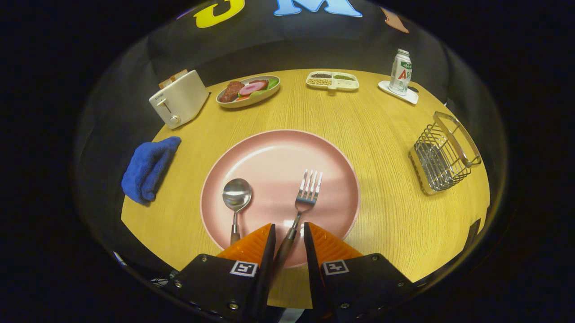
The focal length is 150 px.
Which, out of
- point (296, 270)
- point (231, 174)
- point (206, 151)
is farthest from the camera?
point (206, 151)

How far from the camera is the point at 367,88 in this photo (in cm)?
34.8

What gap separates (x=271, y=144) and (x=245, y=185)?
8.7cm

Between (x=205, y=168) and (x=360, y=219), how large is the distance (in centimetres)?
27.1

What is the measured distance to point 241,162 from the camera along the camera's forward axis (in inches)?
8.77

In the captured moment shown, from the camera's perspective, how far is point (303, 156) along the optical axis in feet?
0.716

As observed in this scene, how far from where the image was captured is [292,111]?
298 millimetres

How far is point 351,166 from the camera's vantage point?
176 millimetres

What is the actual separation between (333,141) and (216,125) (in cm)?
27.5

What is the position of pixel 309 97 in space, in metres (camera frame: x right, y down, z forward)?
(0.046, -0.197, 0.329)

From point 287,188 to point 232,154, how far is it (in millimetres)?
107

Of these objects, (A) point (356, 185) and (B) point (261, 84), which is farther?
(B) point (261, 84)

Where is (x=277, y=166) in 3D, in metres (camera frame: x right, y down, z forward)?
(-0.021, 0.002, 0.215)

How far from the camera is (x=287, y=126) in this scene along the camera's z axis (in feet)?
0.887

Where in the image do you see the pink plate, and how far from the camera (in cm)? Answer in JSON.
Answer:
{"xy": [278, 152], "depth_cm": 22.7}

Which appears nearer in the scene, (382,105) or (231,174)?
(231,174)

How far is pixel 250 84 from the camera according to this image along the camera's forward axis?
0.378 meters

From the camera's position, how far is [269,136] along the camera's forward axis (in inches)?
8.94
